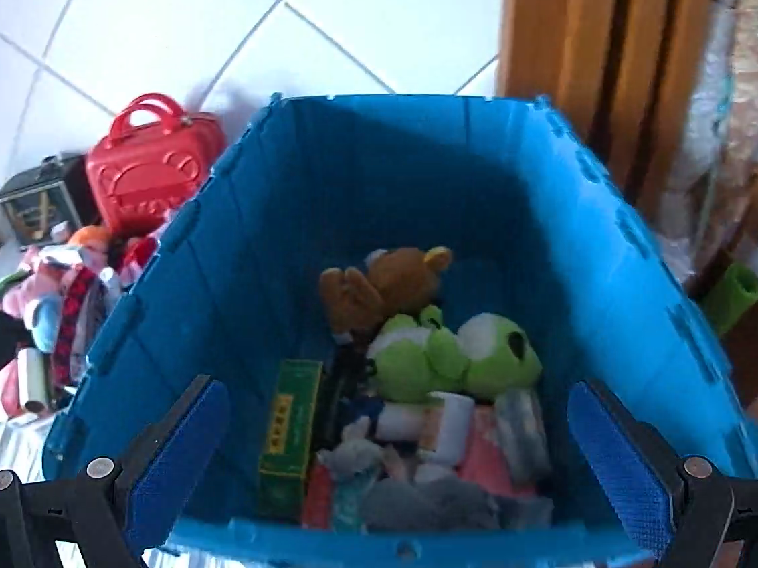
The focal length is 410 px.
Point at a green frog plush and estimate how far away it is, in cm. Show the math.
Location: (416, 358)
Edge pixels: (368, 357), (533, 349)
Apparent span = √((533 - 368)² + (357 - 349)²) = 165 px
Actual span ≈ 19.0 cm
Distance = focal length × actual span / apparent span = 410 × 19.0 / 165 = 47.2 cm
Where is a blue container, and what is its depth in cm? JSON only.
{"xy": [324, 183], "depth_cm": 64.3}
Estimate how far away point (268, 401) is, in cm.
44.2
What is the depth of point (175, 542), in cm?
13.4
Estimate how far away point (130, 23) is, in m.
0.61
